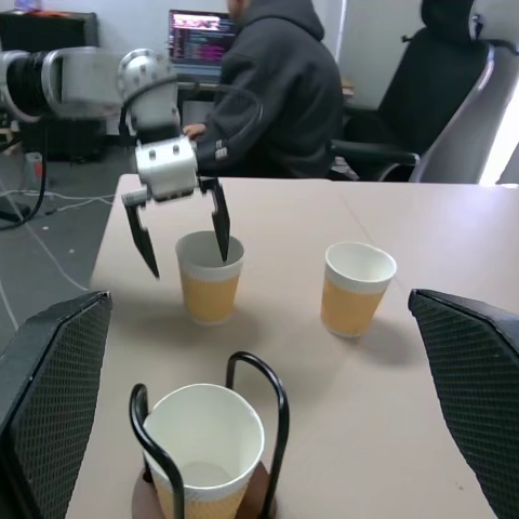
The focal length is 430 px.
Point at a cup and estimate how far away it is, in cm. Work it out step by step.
Position in the image: (347, 313)
Endpoints: (328, 328), (369, 245)
Size in pixels = √((369 − 328)² + (328 − 245)²) = 93 px
Physical size ≈ 10.2 cm
Distance = focal length × physical size ÷ size in pixels = 430 × 10.2 ÷ 93 = 47.2 cm
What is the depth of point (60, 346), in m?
0.073
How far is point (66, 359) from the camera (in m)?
0.076
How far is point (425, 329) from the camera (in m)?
0.098
